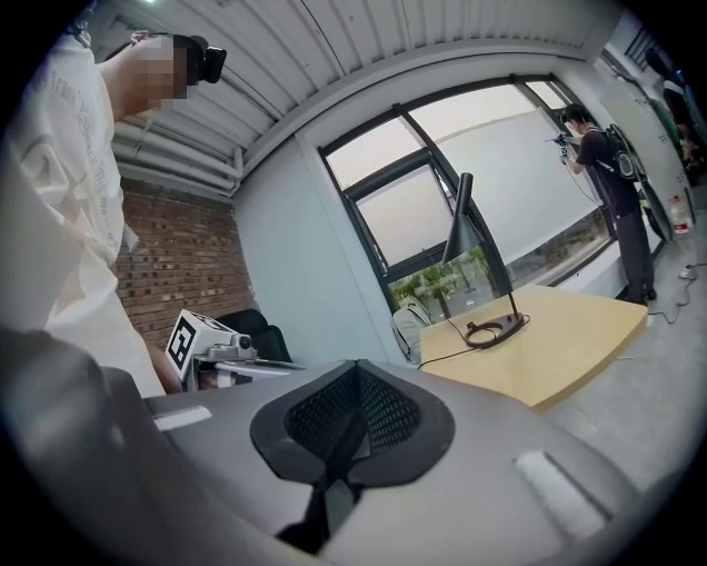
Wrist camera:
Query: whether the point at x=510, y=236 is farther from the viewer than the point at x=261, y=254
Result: no
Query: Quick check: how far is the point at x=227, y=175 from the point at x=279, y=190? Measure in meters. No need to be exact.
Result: about 0.6 m
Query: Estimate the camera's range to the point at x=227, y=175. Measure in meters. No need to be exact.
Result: about 1.2 m
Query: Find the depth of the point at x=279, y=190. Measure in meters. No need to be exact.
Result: about 1.4 m
